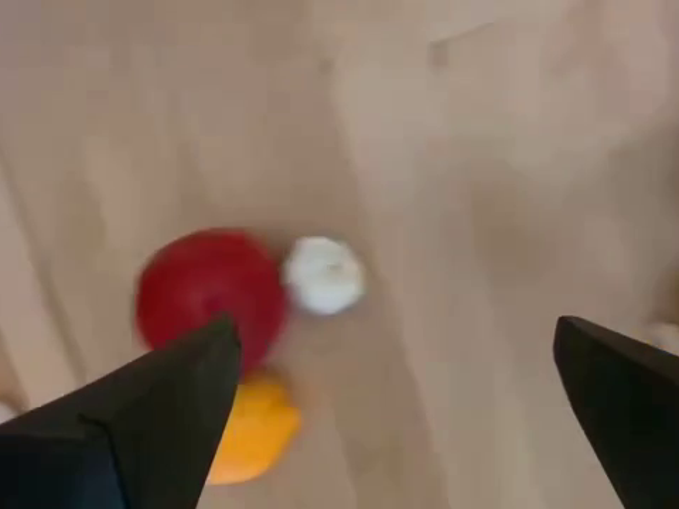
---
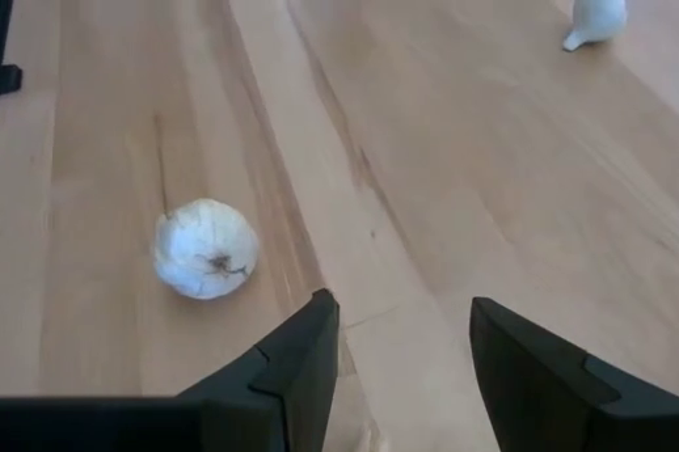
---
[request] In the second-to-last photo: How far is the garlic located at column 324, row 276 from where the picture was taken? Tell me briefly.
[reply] The distance between the lens and the garlic located at column 324, row 276 is 20.0 cm.
